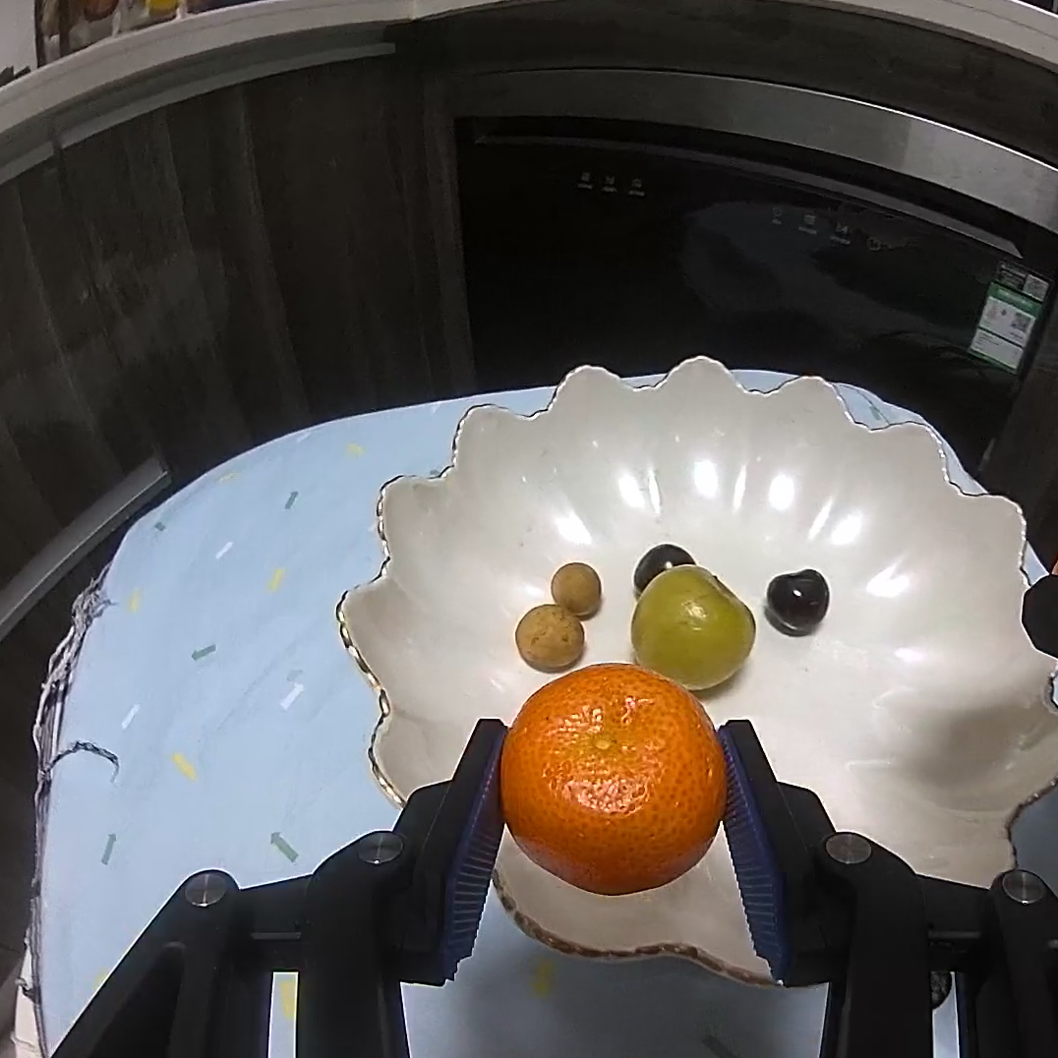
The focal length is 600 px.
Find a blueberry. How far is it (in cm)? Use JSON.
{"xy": [796, 598], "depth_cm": 25.3}
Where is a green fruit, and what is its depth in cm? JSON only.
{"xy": [693, 633], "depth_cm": 21.9}
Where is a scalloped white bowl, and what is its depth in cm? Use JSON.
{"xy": [916, 713], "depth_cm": 23.1}
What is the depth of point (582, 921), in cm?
14.0
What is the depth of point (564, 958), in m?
0.178
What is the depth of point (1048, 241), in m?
0.298
